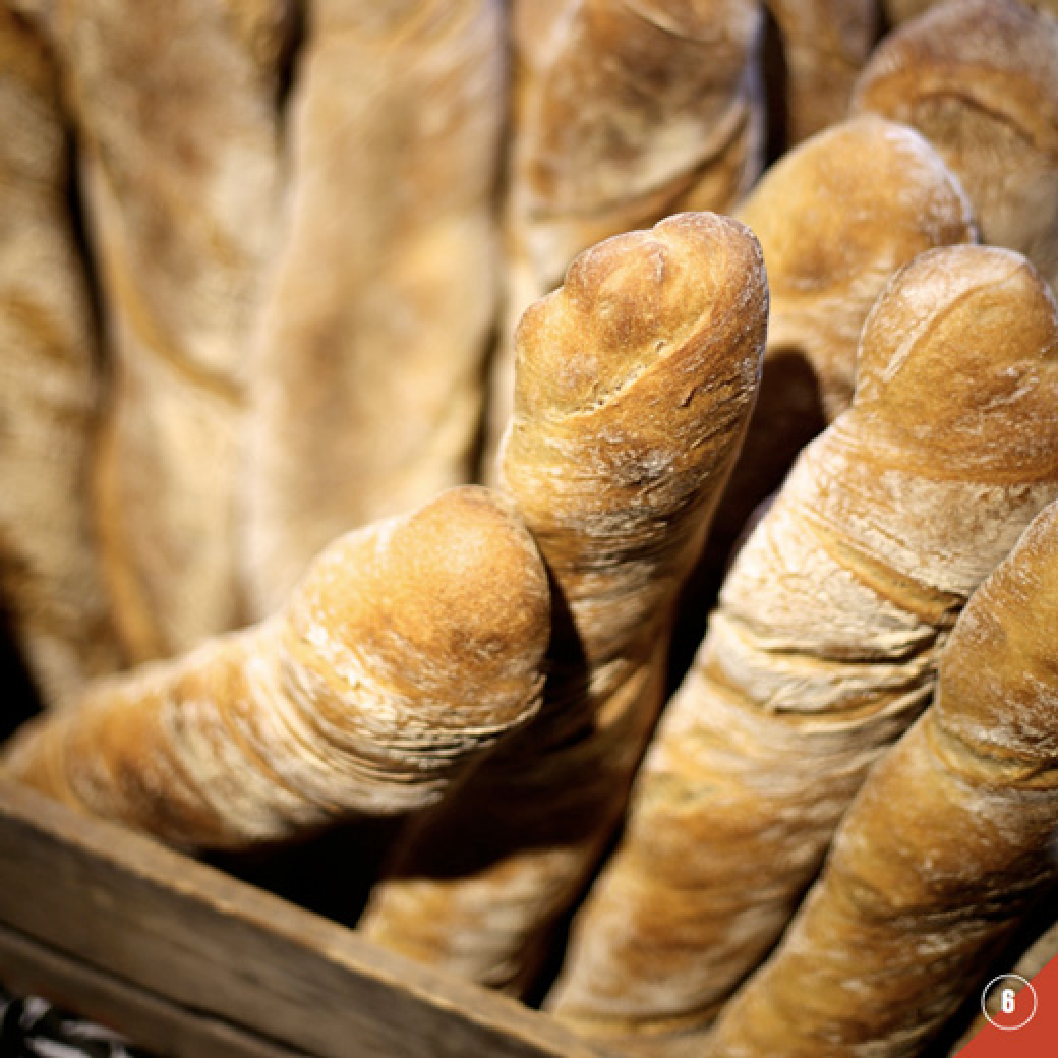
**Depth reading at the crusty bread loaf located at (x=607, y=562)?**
The crusty bread loaf located at (x=607, y=562) is at a depth of 55.9 centimetres.

